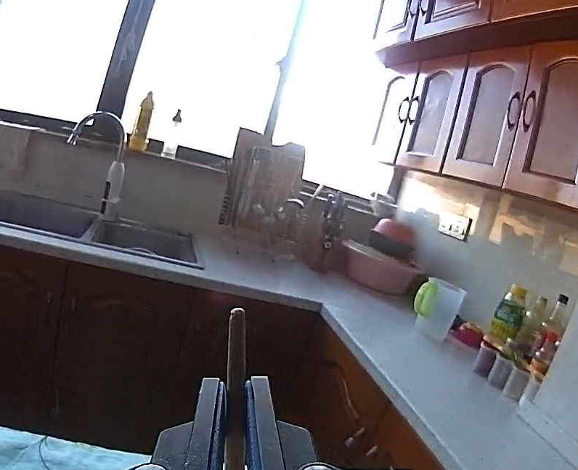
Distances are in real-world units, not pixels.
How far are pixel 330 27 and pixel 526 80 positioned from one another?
1083 mm

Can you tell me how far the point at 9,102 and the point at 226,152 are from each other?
0.958 metres

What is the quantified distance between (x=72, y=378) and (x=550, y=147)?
1397 mm

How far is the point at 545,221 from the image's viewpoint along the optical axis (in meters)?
1.203

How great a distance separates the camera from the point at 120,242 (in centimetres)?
132.0

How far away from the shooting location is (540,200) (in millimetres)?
928

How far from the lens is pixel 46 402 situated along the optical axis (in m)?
1.116

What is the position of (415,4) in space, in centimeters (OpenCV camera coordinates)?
(46.6, -81.3, 139.4)

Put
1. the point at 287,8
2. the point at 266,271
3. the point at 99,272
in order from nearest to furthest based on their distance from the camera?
the point at 99,272
the point at 266,271
the point at 287,8

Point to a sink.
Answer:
(78,221)

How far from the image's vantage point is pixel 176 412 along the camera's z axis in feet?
4.046

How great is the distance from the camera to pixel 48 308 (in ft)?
3.499

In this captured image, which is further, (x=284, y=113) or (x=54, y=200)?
(x=284, y=113)

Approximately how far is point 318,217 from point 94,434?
3.500 ft

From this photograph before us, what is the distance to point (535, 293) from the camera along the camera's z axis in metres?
1.164

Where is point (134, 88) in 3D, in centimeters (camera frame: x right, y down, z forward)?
(-60.7, -60.8, 167.8)

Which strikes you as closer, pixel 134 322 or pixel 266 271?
pixel 134 322

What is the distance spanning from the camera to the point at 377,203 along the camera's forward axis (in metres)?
1.920

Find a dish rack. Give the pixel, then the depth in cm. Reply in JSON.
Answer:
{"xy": [274, 200], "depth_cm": 154.8}
